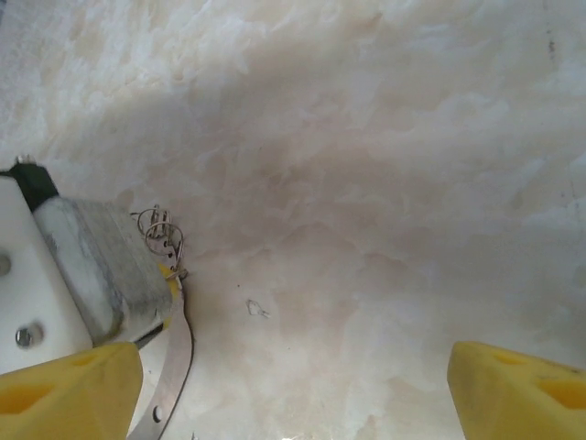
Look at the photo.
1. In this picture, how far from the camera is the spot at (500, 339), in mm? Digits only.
120
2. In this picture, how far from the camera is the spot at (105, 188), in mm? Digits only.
298
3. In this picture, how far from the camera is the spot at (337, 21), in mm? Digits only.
189
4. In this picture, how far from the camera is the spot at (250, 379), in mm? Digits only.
176
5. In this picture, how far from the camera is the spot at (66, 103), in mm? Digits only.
387
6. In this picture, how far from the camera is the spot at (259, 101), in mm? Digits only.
211
